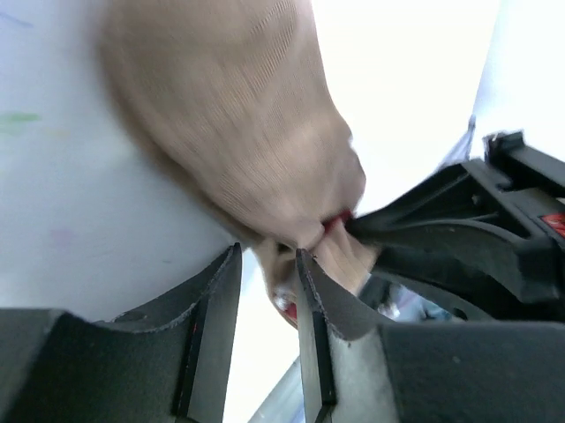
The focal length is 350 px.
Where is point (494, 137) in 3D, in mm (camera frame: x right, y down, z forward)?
(105, -38, 168)

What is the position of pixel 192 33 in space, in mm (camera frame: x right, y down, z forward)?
(-25, -52, 98)

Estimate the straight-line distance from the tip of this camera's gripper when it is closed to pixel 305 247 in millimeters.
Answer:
27

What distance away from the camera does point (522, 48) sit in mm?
450

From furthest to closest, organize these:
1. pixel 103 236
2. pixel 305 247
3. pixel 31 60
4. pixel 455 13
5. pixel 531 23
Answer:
pixel 531 23
pixel 455 13
pixel 305 247
pixel 103 236
pixel 31 60

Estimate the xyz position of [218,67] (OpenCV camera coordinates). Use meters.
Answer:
(-0.020, -0.046, 0.108)

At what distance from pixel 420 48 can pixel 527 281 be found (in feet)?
0.683

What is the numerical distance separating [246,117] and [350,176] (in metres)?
0.093

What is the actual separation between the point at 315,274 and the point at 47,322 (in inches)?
3.29

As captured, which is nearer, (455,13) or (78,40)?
(78,40)

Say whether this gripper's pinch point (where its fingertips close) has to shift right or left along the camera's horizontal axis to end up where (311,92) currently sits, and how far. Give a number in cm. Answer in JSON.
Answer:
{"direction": "right", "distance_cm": 1.9}

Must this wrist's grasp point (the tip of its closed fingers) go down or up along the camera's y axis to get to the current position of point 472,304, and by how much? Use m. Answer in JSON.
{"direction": "down", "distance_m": 0.021}

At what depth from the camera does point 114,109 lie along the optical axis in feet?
0.296

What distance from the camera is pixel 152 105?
9.6 cm

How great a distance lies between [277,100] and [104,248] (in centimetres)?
8.1

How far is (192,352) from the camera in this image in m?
0.069

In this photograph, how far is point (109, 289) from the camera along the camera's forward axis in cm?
10.8

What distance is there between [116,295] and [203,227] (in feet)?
0.126

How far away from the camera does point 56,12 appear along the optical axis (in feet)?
0.241

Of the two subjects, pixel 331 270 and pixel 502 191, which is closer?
pixel 502 191

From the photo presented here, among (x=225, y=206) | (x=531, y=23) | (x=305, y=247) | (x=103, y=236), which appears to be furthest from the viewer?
(x=531, y=23)

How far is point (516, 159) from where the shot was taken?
0.153 m

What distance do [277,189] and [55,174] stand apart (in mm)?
84

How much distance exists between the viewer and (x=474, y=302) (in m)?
0.146

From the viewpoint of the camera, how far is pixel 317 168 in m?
0.168

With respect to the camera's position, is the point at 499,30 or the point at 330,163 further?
the point at 499,30

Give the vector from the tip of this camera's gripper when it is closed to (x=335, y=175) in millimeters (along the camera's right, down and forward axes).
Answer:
(35, -38, 35)
